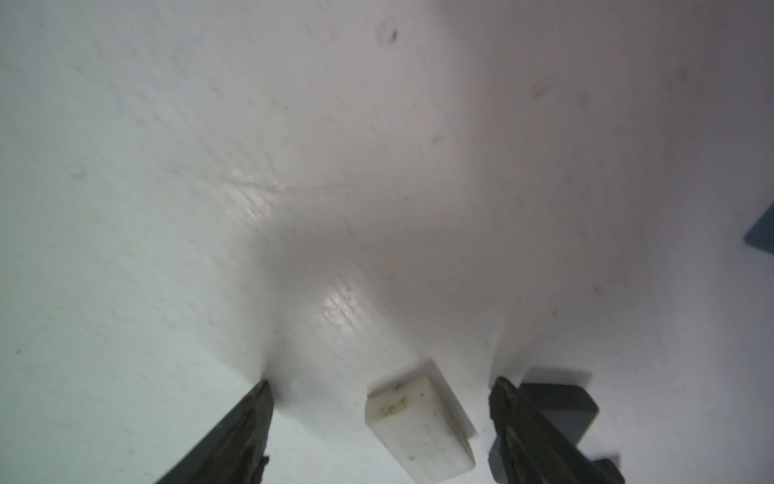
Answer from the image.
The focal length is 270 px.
Question: how much left or right till im lined up with the dark eraser at <562, 407>
A rough figure will do. Use a full sentence.
Answer: I need to move sideways to line up with the dark eraser at <562, 407>, and the move is 61 mm to the right.

Question: What's the lateral misalignment of the white eraser at <419, 427> relative to the jaws? A rough figure will do. Use a full sentence.
Answer: In the left-right direction, the white eraser at <419, 427> is displaced from the claw by 12 mm to the right.

Question: State the up/down offset of the white eraser at <419, 427> from the gripper's pointing line in the end effector's frame. A rough figure will do. Use a full sentence.
Answer: Measured in the wrist cam image, the white eraser at <419, 427>'s vertical distance from the end effector's aim line is 8 mm down.

